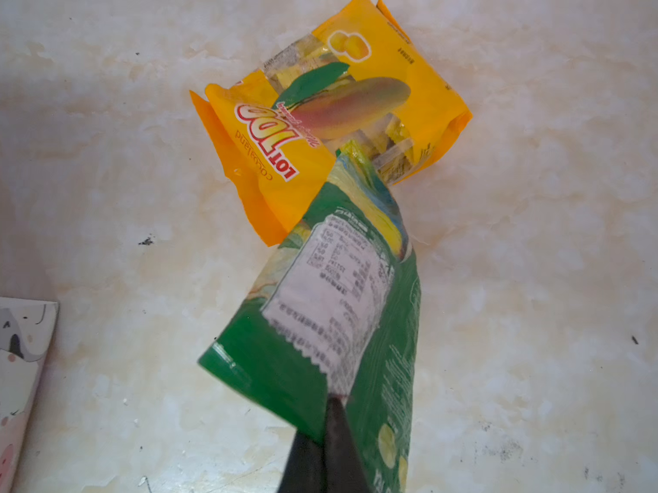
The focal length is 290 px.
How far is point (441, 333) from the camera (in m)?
0.228
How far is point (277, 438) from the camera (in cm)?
22.2
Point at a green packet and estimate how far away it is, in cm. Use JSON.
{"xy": [318, 335], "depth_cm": 8.5}
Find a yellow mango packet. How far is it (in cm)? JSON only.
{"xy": [349, 85], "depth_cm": 21.3}
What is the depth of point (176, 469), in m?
0.223
